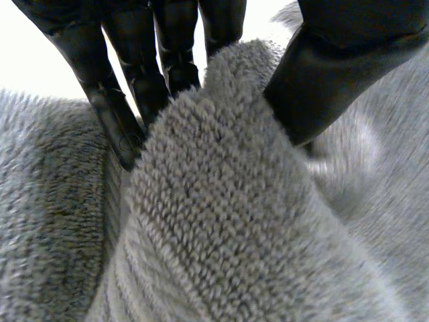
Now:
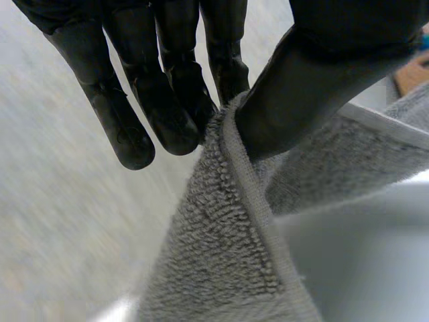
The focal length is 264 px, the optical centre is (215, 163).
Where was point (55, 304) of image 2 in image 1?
out of view
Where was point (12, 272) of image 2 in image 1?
out of view
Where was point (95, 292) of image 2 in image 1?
out of view
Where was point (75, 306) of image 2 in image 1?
out of view
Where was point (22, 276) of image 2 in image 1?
out of view
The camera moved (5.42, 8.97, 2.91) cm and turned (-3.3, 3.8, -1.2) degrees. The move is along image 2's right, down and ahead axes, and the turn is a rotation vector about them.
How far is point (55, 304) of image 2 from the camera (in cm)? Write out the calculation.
In image 1: out of view, so can't triangulate
Depth ≈ 46.4 cm
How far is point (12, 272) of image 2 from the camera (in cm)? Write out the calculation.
In image 1: out of view, so can't triangulate
Depth ≈ 43.9 cm
